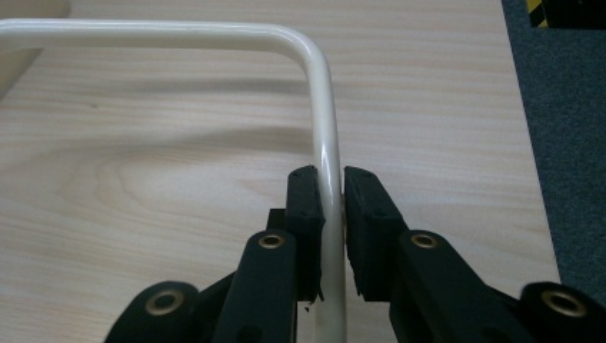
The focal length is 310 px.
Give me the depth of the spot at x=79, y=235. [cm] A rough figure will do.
15 cm
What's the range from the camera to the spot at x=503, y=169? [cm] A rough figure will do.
15 cm
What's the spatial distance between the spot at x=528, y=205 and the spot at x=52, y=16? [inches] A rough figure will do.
13 in
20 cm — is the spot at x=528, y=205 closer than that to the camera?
Yes
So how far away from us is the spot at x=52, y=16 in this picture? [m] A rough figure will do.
0.23 m
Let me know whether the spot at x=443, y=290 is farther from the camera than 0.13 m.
No
